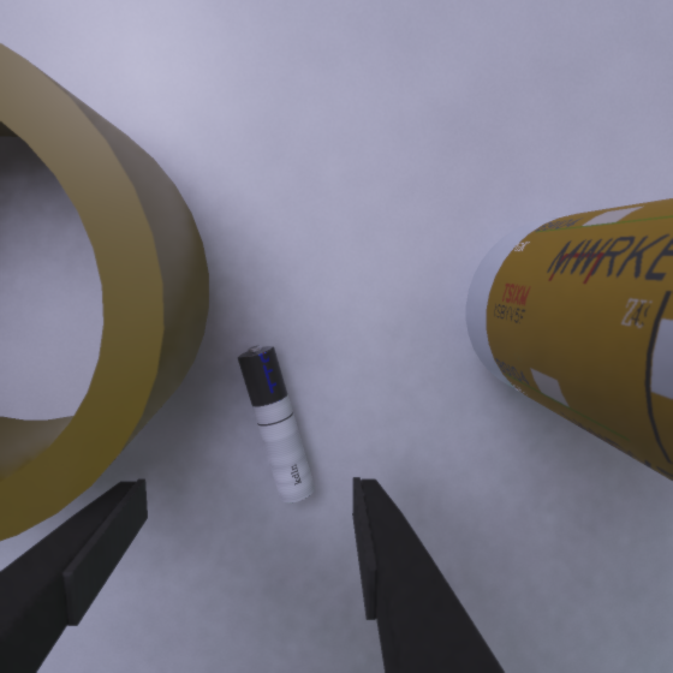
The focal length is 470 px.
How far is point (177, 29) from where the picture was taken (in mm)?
121

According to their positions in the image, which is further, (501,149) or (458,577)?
(458,577)

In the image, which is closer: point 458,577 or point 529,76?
point 529,76

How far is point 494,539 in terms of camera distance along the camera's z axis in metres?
0.15

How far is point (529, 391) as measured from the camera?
4.57 inches

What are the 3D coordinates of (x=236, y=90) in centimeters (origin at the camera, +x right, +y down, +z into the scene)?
(-2.6, -6.5, 12.5)

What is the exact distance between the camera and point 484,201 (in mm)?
135

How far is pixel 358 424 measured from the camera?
14.3cm

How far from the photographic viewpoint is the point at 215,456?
14.0 centimetres

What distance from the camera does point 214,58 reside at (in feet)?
0.40

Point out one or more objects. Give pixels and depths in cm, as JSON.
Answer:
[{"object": "battery", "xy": [277, 423], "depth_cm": 12.9}]

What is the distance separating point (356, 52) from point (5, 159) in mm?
96

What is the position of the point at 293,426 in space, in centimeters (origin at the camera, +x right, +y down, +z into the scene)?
(-1.2, 2.5, 13.3)

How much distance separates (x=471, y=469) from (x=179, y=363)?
95 mm

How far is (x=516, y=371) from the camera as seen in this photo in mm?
116

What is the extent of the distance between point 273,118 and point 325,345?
6.3 centimetres

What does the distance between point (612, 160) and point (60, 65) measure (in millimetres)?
152
